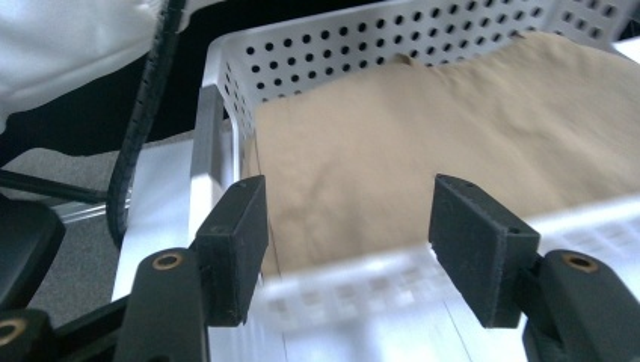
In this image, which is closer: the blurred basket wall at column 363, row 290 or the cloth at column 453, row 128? blurred basket wall
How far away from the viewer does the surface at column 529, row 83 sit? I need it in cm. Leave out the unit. 23.3
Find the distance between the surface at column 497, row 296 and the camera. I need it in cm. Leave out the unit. 7.3
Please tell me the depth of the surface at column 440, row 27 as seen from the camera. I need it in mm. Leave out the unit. 263
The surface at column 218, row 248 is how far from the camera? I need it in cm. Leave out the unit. 7.1
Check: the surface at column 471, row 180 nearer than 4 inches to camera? No.
